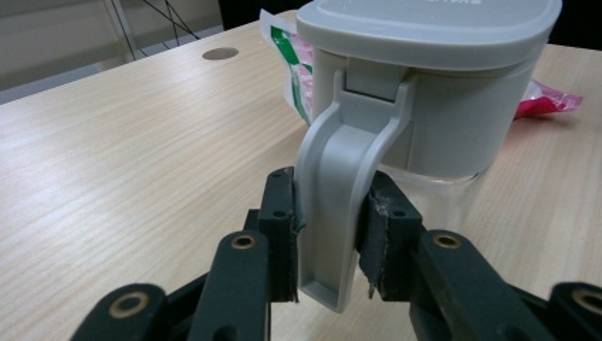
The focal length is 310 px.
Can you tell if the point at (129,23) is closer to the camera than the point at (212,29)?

yes

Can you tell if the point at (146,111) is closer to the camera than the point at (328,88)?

no

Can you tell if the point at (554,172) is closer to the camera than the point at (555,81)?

yes

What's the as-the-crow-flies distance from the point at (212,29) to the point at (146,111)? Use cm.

157.7 cm

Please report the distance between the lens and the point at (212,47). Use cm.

44.0 cm

